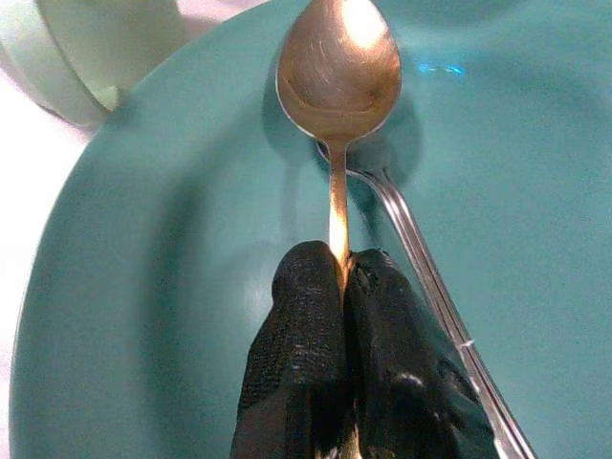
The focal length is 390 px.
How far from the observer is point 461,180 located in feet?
0.418

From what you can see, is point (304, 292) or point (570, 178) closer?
point (304, 292)

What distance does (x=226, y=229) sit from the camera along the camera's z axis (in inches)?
4.76

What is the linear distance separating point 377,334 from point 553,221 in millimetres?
85

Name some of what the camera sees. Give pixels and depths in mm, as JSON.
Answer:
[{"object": "fork", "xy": [430, 288], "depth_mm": 112}, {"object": "plate", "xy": [144, 288], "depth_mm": 105}, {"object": "spoon", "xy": [337, 91], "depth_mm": 115}]

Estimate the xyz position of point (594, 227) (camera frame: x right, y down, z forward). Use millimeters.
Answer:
(85, -1, 116)

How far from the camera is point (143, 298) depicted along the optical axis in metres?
0.104

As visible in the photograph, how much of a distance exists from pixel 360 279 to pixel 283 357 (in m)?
0.024

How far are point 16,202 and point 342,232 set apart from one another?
119mm

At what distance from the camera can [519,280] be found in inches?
4.46

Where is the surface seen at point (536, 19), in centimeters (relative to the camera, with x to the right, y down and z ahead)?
(7.2, -6.7, 12.4)

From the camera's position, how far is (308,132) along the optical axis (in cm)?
11.6

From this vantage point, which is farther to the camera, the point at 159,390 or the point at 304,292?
the point at 159,390

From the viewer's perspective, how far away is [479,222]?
4.78 inches

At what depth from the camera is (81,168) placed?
11.0 centimetres

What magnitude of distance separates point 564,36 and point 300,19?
8.3cm

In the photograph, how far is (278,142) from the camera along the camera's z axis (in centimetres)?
12.9

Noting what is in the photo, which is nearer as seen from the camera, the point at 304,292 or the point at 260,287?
the point at 304,292
